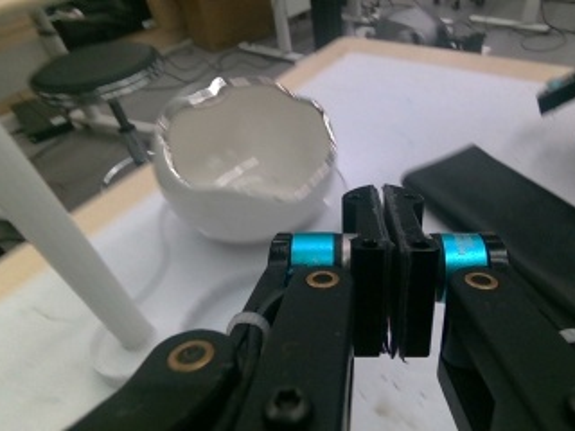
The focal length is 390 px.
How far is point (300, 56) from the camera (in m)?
2.178
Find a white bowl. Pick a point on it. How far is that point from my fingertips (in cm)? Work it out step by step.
Where the fingertips would meet: at (378, 241), depth ≈ 11.4 cm
White bowl: at (243, 135), depth ≈ 33.2 cm
Forward = object depth - fingertip depth = 33.2 - 11.4 = 21.8 cm
Right of the fingertips ≈ -9.6 cm
Down from the fingertips ≈ -7.6 cm
Straight-line distance = √(forward² + right² + down²) = √(21.8² + (-9.6)² + (-7.6)²) = 25.0 cm
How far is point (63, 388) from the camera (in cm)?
24.6
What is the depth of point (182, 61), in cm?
231.3
